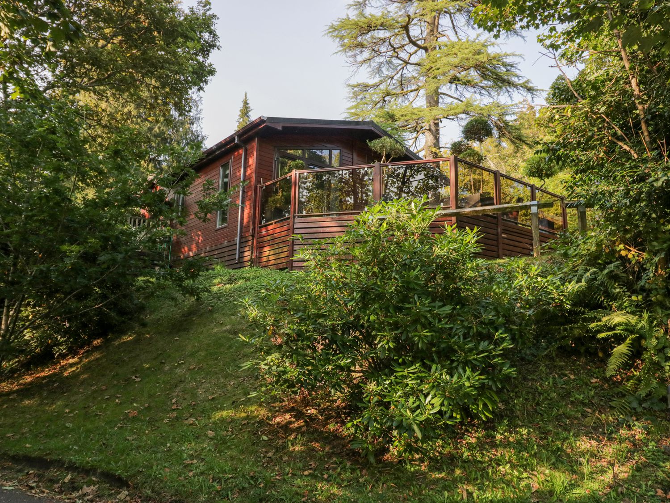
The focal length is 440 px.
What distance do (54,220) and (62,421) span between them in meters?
3.19

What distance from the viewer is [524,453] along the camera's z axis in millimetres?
4465

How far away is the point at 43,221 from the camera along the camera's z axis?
7.23 meters

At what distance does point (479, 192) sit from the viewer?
37.9 ft

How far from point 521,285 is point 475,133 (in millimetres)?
13315

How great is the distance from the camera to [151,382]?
7.09m

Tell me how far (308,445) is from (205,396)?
206 cm

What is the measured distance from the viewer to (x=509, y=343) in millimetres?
4477

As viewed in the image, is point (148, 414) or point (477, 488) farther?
point (148, 414)

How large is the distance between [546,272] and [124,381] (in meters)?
6.90

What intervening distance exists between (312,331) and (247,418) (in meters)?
1.73

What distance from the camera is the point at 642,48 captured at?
329cm

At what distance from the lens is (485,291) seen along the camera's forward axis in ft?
16.3

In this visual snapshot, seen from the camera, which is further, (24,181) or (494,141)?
(494,141)

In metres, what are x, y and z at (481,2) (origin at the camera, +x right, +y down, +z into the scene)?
(1.64, -2.78, 4.91)

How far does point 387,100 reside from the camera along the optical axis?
22.5 meters

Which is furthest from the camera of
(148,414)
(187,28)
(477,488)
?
(187,28)

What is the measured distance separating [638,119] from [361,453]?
5746 millimetres

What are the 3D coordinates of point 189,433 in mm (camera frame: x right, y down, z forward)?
(-1790, 2233, 5418)

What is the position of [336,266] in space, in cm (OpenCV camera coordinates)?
(2, 17, 494)

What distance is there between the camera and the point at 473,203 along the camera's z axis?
37.0 ft

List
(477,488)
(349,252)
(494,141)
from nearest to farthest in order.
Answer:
(477,488), (349,252), (494,141)

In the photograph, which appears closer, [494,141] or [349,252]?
[349,252]
